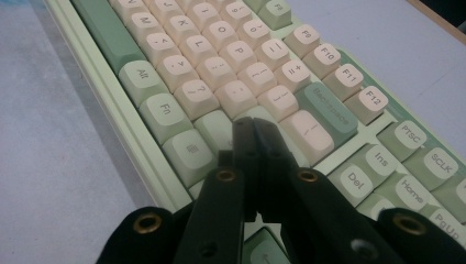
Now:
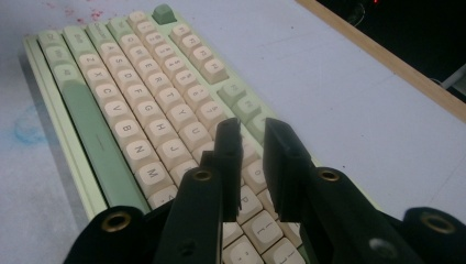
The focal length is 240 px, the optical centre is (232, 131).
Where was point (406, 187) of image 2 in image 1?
[397, 83]
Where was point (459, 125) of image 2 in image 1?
[454, 41]
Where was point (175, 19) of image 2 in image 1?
out of view
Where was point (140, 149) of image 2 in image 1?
[131, 0]
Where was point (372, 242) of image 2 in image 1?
on the gripper
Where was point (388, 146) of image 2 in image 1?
[383, 50]
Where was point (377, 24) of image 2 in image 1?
out of view
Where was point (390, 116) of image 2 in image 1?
[387, 26]
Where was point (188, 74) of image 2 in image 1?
out of view
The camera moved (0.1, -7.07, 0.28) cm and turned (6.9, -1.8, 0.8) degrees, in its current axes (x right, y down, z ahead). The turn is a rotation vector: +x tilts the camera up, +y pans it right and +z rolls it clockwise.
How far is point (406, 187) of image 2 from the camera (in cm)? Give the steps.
Same point in image 1: (397, 83)
Lens distortion: small
With the camera's turn undone = (397, 83) rotated by (-6.9, 1.8, -0.8) degrees = (405, 109)
Shift in y = 109 - 187 = -78 px
Pixels from centre = 109 - 131 = -22 px
Depth = (focal length * move down - pixels from centre * move ahead) / shift = (240 * (-7.07) - (-22) * 0.28) / (-78) = (-1696.8 - (-6.16)) / (-78) = -1690.64 / (-78) = 21.7 cm
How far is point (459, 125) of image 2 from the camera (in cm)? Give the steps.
Same point in image 1: (454, 41)
Lens distortion: small
With the camera's turn undone = (454, 41) rotated by (-6.9, 1.8, -0.8) degrees = (458, 68)
Shift in y = 68 - 125 = -57 px
Pixels from centre = 68 - 131 = -63 px
Depth = (focal length * move down - pixels from centre * move ahead) / shift = (240 * (-7.07) - (-63) * 0.28) / (-57) = (-1696.8 - (-17.64)) / (-57) = -1679.16 / (-57) = 29.5 cm
